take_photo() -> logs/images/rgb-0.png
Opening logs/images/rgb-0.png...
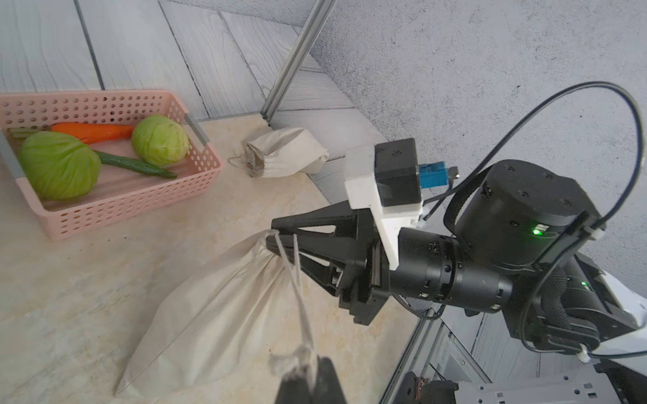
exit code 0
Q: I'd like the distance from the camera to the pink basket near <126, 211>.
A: 45.4cm.
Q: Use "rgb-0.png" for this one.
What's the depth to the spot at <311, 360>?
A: 8.8cm.
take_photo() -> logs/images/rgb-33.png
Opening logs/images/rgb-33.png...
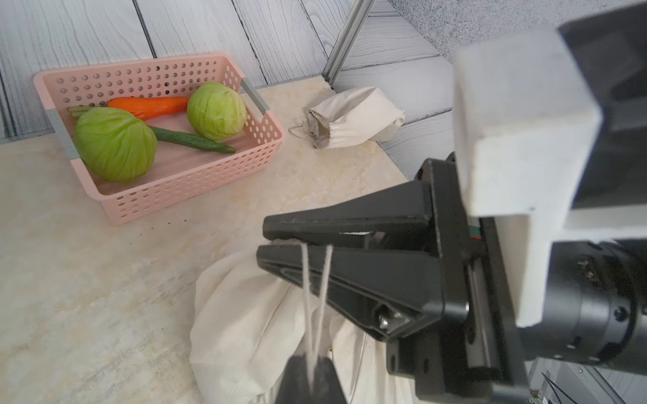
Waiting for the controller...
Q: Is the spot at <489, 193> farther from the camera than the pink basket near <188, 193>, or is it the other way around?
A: The pink basket near <188, 193>.
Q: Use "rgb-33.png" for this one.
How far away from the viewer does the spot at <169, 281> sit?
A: 37.8cm.
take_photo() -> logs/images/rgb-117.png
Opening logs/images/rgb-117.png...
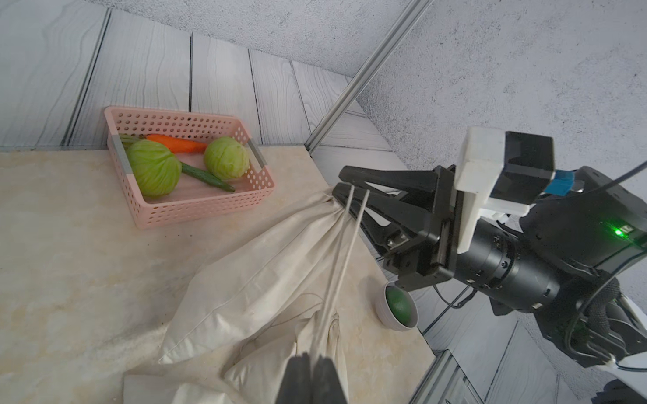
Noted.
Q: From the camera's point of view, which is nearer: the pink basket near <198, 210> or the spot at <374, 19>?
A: The pink basket near <198, 210>.
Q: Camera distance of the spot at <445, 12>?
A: 74.9cm.
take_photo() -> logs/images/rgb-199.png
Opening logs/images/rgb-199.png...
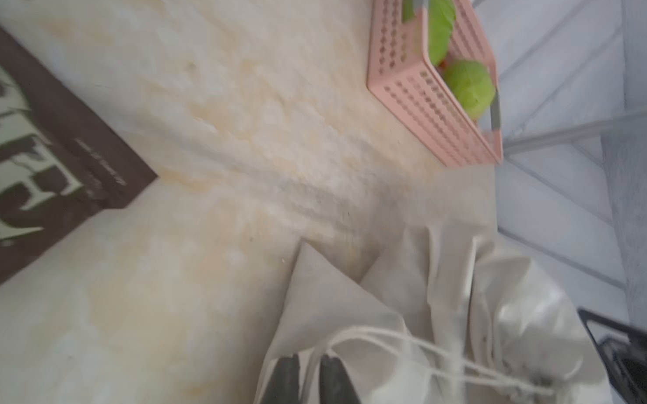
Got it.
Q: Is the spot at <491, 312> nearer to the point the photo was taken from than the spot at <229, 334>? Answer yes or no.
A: No.
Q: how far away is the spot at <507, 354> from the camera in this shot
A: 23.6cm.
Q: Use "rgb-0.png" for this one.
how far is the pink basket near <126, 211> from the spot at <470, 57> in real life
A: 71.2cm.
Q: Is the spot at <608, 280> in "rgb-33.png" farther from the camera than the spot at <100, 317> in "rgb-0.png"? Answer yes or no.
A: No.
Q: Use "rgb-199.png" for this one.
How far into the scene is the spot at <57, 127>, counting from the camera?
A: 12.8cm.
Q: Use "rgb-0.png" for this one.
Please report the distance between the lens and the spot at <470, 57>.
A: 63.0cm.
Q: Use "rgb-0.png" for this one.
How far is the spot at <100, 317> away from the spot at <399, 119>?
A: 69.9cm.
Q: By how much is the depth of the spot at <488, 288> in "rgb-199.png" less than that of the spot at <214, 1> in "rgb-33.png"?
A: 21.2cm.
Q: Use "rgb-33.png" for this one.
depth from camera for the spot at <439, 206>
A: 12.7cm.
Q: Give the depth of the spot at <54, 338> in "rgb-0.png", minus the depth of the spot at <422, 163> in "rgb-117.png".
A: -50.0cm.
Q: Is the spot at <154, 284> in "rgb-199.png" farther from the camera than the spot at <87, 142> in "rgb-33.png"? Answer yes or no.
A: No.
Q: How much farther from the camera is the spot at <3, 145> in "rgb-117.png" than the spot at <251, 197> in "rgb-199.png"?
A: 17.8cm.
